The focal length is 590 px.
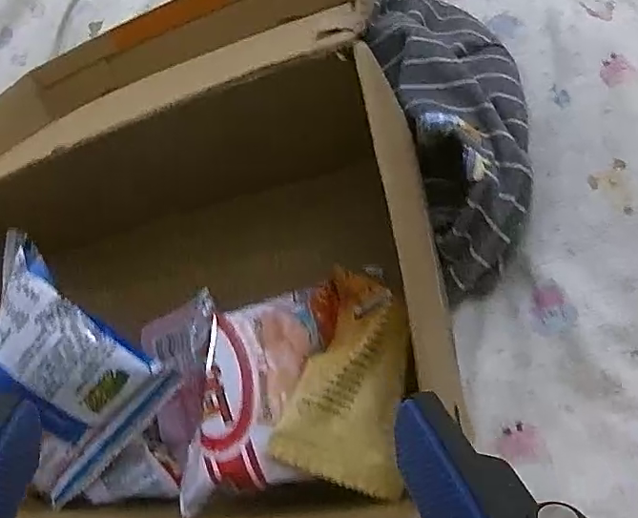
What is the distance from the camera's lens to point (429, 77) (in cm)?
30.9

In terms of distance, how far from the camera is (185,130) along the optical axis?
266 mm

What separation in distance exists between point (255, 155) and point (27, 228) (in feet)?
0.519

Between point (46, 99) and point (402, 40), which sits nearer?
point (402, 40)

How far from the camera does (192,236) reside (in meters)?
0.349

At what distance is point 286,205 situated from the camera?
33.1cm

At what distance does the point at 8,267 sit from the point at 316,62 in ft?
0.586

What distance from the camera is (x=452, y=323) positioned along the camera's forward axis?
29.6 cm

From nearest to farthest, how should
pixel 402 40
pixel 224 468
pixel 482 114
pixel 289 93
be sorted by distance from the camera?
pixel 224 468 < pixel 289 93 < pixel 482 114 < pixel 402 40

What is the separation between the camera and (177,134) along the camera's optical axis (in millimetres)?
269

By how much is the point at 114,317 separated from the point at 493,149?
245 millimetres

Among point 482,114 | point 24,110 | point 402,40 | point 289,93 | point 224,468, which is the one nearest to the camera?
point 224,468

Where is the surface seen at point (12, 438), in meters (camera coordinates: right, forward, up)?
(-0.054, 0.092, -0.033)

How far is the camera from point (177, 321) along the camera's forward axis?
13.14 inches

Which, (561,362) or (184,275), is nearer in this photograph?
(561,362)

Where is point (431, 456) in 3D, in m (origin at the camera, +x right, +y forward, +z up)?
(0.021, 0.099, -0.034)

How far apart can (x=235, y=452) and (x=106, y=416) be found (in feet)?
0.237

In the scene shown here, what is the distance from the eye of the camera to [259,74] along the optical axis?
0.236 metres

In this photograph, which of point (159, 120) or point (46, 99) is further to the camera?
point (46, 99)

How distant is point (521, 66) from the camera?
0.339 m

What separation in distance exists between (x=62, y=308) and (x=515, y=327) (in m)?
0.216

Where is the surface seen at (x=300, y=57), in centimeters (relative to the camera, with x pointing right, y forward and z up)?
(-0.6, 23.0, 8.1)

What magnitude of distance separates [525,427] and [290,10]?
11.96 inches
